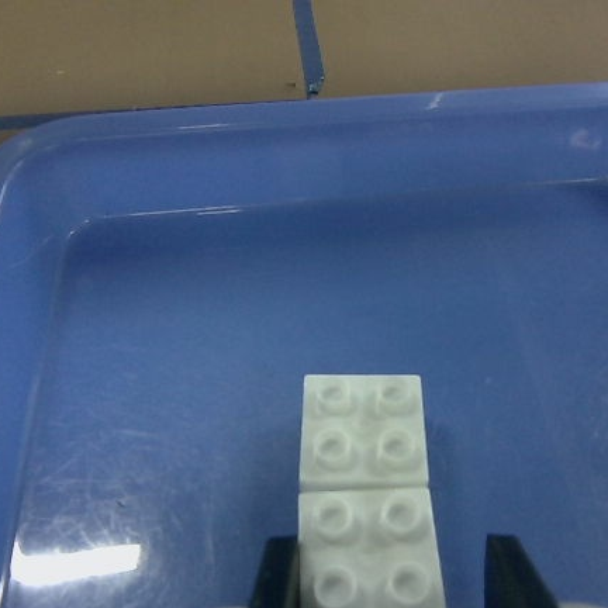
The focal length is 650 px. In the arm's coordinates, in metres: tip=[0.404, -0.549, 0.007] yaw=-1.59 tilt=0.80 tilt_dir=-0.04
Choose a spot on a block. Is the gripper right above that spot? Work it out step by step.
Block: pixel (363, 421)
Where the gripper would land: (393, 577)
Gap right in the picture ≈ -0.007 m
Gap up in the picture ≈ 0.035 m
Picture right, in the arm's axes = (cos(yaw), sin(yaw)) = (cos(-1.59), sin(-1.59)) = (-0.019, -1.000)
Picture up, in the arm's axes = (-sin(yaw), cos(yaw)) = (1.000, -0.019)
Move = gap right * picture right + gap up * picture up = -0.007 * (-0.019, -1.000) + 0.035 * (1.000, -0.019) = (0.035, 0.006) m
Target = tip + move = (0.404, -0.549) + (0.035, 0.006) = (0.439, -0.543) m
Distance to move = sqrt(0.035^2 + 0.006^2) = 0.036 m
Lined up (within 0.02 m)? 0.036 >= 0.02, so no
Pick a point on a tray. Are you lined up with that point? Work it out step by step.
Tray: pixel (567, 254)
Where the gripper would land: (393, 577)
Gap right in the picture ≈ 0.070 m
Gap up in the picture ≈ 0.116 m
Picture right, in the arm's axes = (cos(yaw), sin(yaw)) = (cos(-1.59), sin(-1.59)) = (-0.019, -1.000)
Picture up, in the arm's axes = (-sin(yaw), cos(yaw)) = (1.000, -0.019)
Move = gap right * picture right + gap up * picture up = 0.070 * (-0.019, -1.000) + 0.116 * (1.000, -0.019) = (0.115, -0.072) m
Target = tip + move = (0.404, -0.549) + (0.115, -0.072) = (0.519, -0.621) m
Distance to move = sqrt(0.115^2 + (-0.072)^2) = 0.136 m
Lined up (within 0.02 m)? 0.136 >= 0.02, so no
